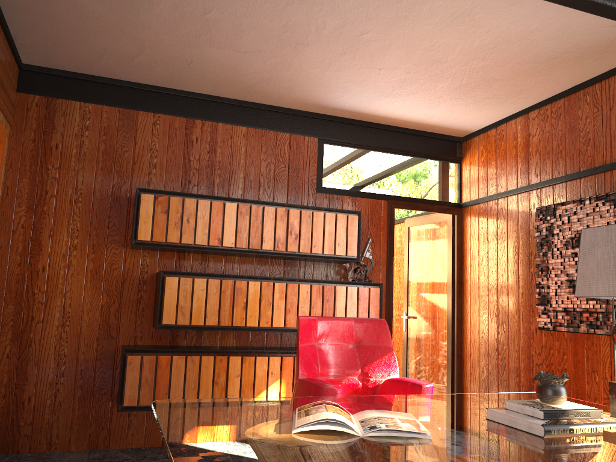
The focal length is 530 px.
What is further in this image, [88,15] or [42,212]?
[42,212]

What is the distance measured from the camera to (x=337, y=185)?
14.5 feet

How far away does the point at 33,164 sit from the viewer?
3633mm

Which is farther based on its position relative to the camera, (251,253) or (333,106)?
(333,106)

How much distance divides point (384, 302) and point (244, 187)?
4.86ft

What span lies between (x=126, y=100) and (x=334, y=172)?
66.6 inches

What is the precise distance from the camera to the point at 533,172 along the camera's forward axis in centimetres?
399

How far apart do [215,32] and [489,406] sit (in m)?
2.47

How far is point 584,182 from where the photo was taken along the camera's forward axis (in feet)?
11.6

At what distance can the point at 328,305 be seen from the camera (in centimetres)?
390

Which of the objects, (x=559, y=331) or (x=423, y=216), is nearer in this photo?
(x=559, y=331)

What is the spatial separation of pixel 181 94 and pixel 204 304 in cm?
160

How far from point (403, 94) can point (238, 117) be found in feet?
4.19

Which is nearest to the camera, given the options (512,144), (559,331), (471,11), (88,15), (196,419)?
(196,419)

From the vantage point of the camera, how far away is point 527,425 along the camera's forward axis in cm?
174

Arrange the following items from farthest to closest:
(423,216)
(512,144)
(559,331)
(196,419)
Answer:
(423,216) > (512,144) > (559,331) > (196,419)

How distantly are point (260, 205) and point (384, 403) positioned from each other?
201 centimetres

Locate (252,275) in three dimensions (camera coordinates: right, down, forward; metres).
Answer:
(-0.42, 0.34, 4.06)

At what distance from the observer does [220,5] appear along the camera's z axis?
9.33ft

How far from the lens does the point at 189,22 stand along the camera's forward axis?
9.94ft

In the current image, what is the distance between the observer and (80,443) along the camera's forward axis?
139 inches

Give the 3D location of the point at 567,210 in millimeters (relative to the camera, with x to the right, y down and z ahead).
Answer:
(1742, -135, 3580)

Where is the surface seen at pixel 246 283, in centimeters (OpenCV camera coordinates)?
(-43, 37, 372)
